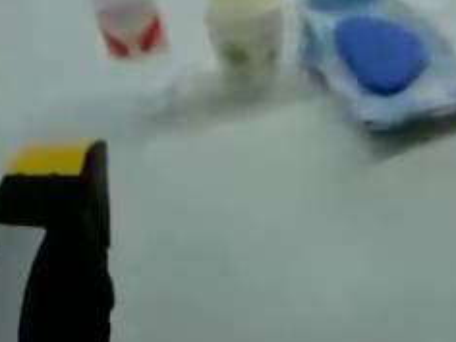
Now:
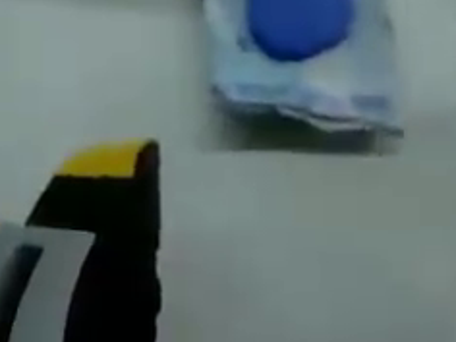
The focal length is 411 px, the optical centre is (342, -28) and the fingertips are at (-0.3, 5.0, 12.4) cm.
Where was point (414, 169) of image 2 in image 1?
out of view
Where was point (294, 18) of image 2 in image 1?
[388, 65]
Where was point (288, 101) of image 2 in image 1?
[413, 110]
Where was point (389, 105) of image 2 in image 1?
out of view
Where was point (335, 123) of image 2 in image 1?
[445, 110]
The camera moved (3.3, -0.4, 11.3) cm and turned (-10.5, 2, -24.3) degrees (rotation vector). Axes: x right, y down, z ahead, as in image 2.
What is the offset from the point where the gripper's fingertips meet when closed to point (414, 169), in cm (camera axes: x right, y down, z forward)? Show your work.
Match in image 1: out of view, so can't triangulate
Depth by eye ≈ 20.6 cm
Right of the camera ≈ 4.0 cm
Down from the camera ≈ 10.9 cm
Offset = (right, down, depth) − fingertips = (4.0, 10.9, 20.6) − (-0.3, 5.0, 12.4) = (4.3, 5.9, 8.2) cm
Between the fingers? no
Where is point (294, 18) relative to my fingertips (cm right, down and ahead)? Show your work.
Match in image 1: (388, 65)
Lens distortion: small
Corrected for the turn = (388, 65) rotated by (10.5, -2, 24.3) degrees = (347, -2)
Disparity in x = 347 − 294 = 53 px
Pixels from centre = 347 − 342 = 5 px
Depth = (focal length × move right − pixels from centre × move ahead) / disparity = (411 × 3.3 − 5 × 11.3) / 53 = (1356.3 − 56.5) / 53 = 1299.8 / 53 = 24.5 cm
Right of the camera = (x − centre x) × depth / focal length = (294 − 342) × 24.5 / 411 = -2.9 cm
Down from the camera = (y − centre y) × depth / focal length = (18 − (-28)) × 24.5 / 411 = 2.7 cm
Offset = (right, down, depth) − fingertips = (-2.9, 2.7, 24.5) − (-0.3, 5.0, 12.4) = (-2.6, -2.3, 12.1) cm
Between the fingers? no
